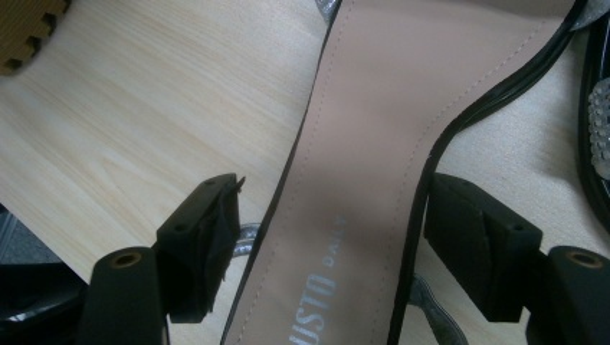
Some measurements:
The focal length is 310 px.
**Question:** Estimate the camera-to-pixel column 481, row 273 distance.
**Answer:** 7.3 cm.

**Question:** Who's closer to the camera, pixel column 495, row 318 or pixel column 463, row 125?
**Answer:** Pixel column 495, row 318.

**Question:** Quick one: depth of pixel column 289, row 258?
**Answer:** 11.3 cm.

